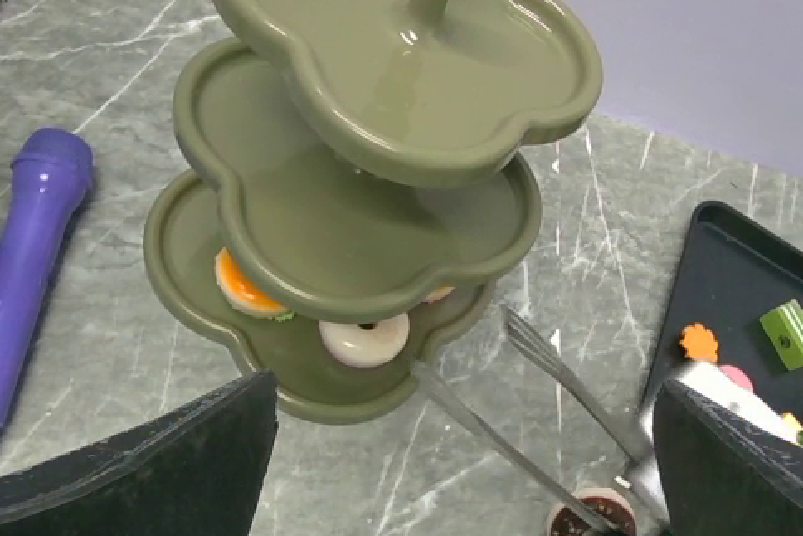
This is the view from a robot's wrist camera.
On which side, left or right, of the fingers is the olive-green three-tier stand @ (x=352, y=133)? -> left
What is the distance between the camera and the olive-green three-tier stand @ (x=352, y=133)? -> 11.0 inches
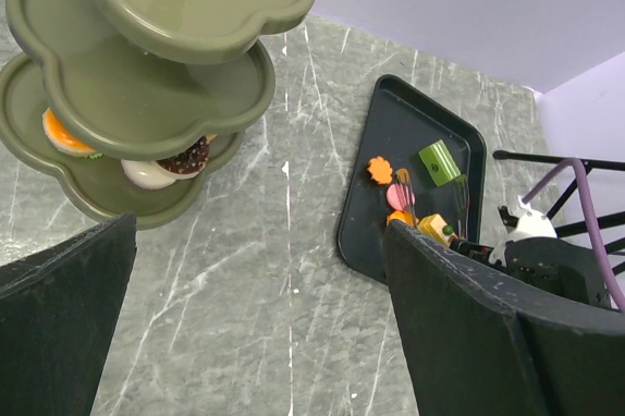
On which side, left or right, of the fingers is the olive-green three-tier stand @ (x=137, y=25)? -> left
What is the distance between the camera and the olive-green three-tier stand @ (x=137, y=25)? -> 9.9 inches
